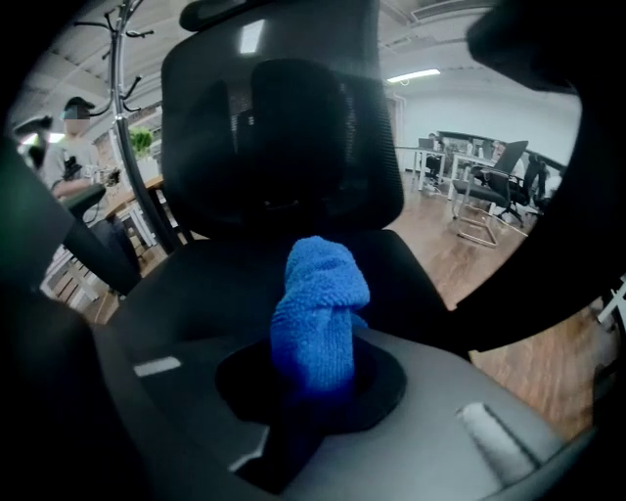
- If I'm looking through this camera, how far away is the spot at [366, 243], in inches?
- 8.9 in
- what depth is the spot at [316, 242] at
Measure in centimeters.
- 10.1 cm
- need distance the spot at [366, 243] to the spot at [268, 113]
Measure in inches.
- 9.5 in
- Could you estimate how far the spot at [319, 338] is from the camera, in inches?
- 2.6 in
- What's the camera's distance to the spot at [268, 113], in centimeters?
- 15.8 cm
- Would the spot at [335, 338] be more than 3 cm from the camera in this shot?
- yes
